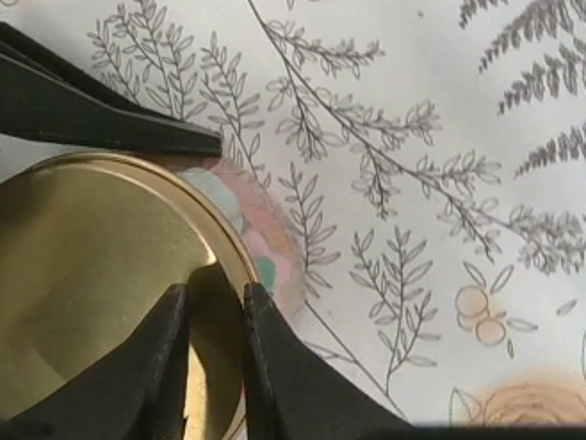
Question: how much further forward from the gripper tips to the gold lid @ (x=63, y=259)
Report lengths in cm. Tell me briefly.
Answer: Something like 1.2 centimeters.

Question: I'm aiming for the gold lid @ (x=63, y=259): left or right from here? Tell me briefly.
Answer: Going by the photo, left.

